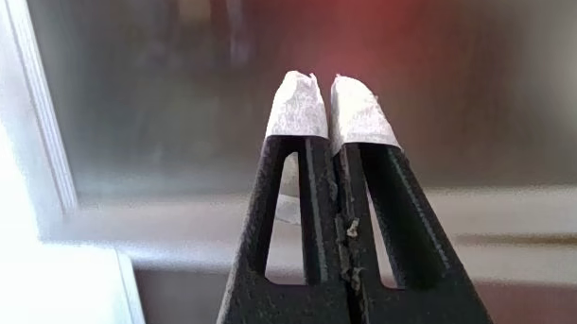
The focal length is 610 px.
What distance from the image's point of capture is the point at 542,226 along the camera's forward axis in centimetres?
40.1

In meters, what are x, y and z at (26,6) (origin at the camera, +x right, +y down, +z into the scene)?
(-0.156, -0.093, 0.353)

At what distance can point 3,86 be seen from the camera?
37.4 cm

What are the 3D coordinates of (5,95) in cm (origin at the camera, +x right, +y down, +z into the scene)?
(-17.9, -4.2, 37.7)

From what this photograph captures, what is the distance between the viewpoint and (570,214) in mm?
398

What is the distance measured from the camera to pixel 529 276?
0.42 m

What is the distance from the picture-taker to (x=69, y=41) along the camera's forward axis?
36.8cm

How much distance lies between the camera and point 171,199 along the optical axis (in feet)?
1.42

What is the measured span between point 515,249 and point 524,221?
2.1 centimetres

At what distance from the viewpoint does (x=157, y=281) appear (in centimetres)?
46.0

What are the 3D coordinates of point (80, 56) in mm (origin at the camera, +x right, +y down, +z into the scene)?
(-130, -66, 374)

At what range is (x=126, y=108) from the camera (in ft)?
1.29

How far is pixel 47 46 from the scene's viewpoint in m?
0.37
